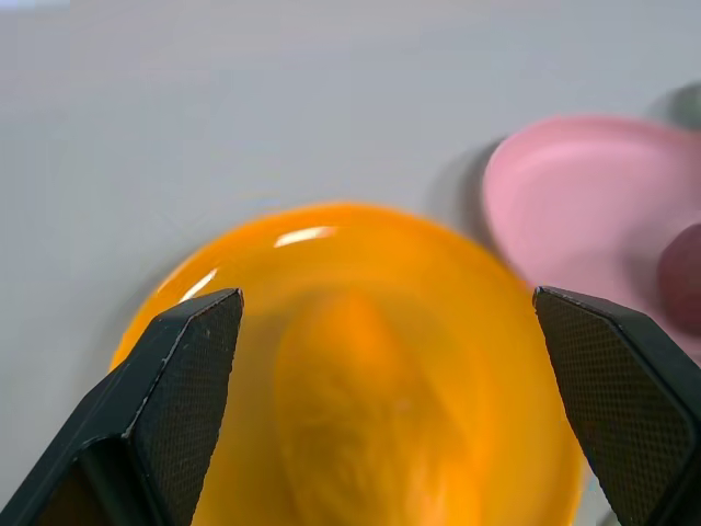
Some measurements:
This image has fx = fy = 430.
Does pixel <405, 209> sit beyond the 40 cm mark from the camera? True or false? false
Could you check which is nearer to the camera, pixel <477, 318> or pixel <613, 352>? pixel <613, 352>
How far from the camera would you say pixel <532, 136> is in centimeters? 29.4
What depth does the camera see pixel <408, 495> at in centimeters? 13.3
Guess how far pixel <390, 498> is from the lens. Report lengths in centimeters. 13.1
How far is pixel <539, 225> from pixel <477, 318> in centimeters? 8.6
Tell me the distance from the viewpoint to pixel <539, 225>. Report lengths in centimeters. 26.2
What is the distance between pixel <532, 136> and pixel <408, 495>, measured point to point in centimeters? 25.1
